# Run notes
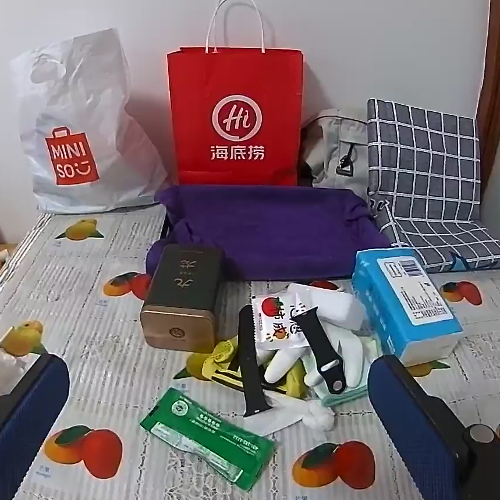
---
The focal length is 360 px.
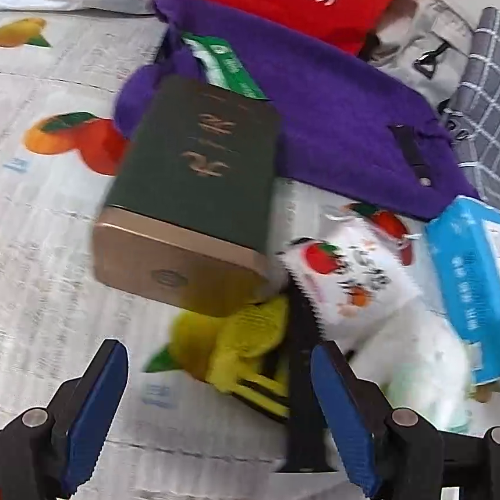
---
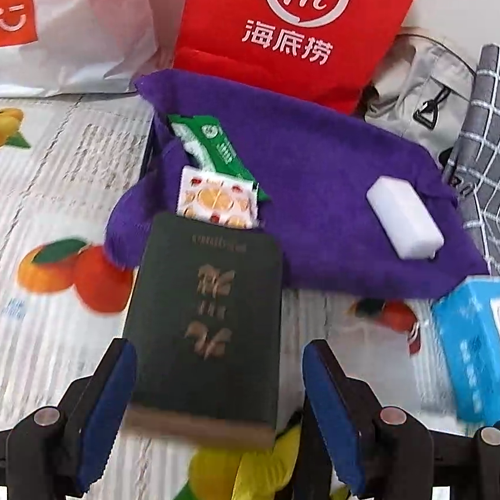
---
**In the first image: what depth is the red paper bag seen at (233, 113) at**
58 cm

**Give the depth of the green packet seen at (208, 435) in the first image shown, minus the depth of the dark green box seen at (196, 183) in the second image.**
15 cm

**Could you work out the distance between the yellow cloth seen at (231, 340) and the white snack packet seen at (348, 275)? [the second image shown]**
7 cm

